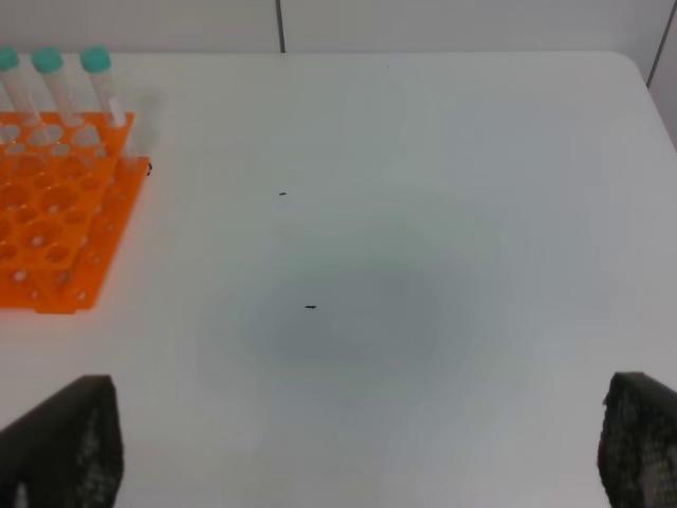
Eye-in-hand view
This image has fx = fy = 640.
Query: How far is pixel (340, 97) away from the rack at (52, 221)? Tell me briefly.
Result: Straight-line distance, pixel (340, 97) to the rack at (52, 221): 11.9 inches.
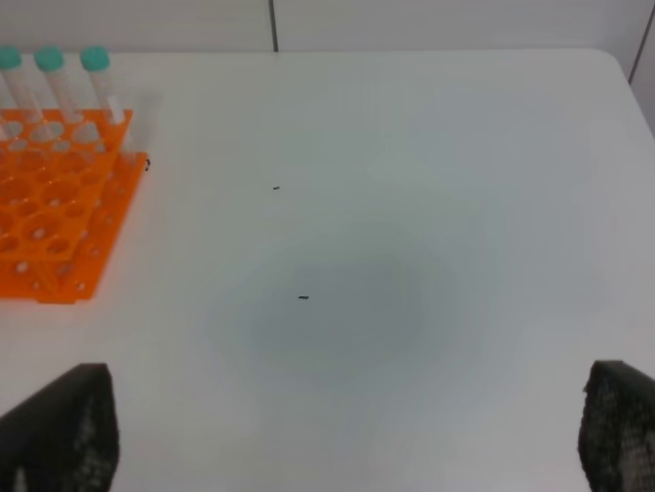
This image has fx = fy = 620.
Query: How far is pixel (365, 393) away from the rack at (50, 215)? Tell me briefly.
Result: Straight-line distance, pixel (365, 393) to the rack at (50, 215): 10.6 inches.
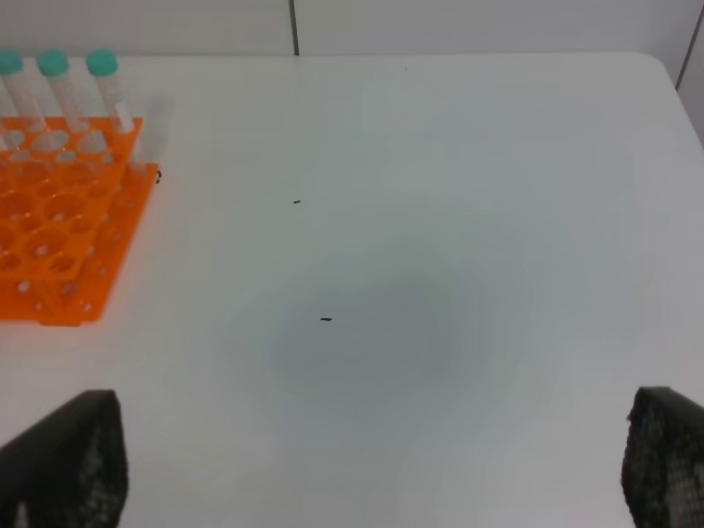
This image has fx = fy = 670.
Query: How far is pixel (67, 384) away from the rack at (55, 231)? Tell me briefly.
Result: Straight-line distance, pixel (67, 384) to the rack at (55, 231): 4.3 inches.
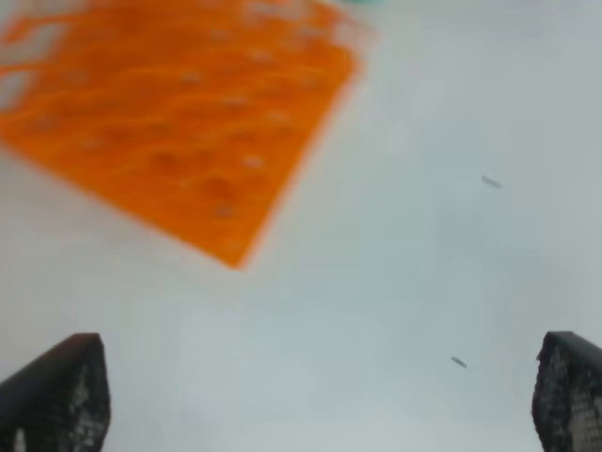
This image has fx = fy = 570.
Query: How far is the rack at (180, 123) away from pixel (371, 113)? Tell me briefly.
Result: Straight-line distance, the rack at (180, 123) to pixel (371, 113): 5.4 inches.
